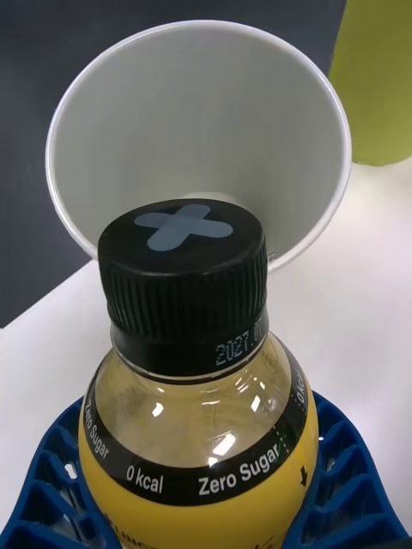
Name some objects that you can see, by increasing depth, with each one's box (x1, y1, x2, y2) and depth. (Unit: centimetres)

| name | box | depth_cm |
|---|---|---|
| white cup | [45, 21, 351, 270] | 32.2 |
| green cup | [330, 0, 412, 166] | 33.7 |

